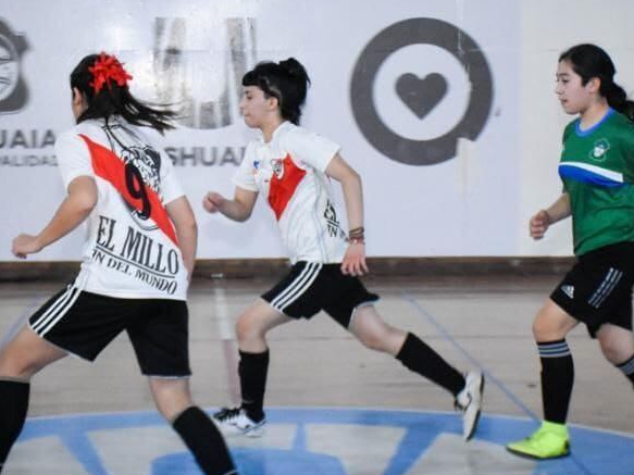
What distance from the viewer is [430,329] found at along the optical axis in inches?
404

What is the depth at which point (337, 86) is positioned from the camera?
44.2 ft

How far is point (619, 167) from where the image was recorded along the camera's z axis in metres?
6.01

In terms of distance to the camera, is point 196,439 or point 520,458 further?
point 520,458

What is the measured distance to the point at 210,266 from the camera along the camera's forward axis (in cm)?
1358

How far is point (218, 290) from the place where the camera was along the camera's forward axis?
12739 millimetres

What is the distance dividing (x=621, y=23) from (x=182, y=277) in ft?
31.2

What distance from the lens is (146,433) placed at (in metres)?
6.79

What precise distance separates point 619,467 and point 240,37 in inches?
322

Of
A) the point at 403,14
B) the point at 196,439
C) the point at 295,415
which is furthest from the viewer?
the point at 403,14

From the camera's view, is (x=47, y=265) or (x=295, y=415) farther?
(x=47, y=265)

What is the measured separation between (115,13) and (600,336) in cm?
825

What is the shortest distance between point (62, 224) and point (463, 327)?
5.96 meters

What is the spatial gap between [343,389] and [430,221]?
591 cm

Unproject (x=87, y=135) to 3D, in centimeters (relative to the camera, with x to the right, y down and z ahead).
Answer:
(-86, -38, 499)

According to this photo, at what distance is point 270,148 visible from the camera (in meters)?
6.60

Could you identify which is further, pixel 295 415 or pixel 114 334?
pixel 295 415

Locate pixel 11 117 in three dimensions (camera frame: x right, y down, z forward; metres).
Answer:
(-3.06, -1.20, 13.28)

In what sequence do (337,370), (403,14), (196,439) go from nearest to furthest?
(196,439), (337,370), (403,14)

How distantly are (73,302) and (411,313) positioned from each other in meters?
6.39

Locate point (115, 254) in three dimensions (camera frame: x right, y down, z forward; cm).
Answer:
(-75, 6, 494)

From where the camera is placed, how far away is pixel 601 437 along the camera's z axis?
673 cm

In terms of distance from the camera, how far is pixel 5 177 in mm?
13288
